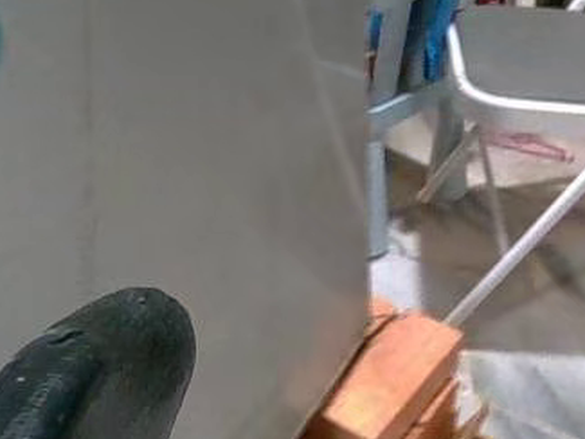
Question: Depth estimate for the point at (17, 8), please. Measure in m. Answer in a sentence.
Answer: The point at (17, 8) has a depth from the camera of 0.348 meters.

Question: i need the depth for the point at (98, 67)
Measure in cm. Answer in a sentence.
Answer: The distance from the camera to the point at (98, 67) is 39.7 centimeters.

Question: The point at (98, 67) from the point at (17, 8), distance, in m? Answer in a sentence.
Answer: As the crow flies, the point at (98, 67) to the point at (17, 8) is 0.056 meters.

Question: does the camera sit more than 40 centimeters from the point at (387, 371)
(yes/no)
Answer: yes

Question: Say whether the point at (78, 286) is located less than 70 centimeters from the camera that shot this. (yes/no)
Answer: yes

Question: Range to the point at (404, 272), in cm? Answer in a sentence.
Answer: Along the camera's viewing axis, the point at (404, 272) is 127.4 centimeters out.

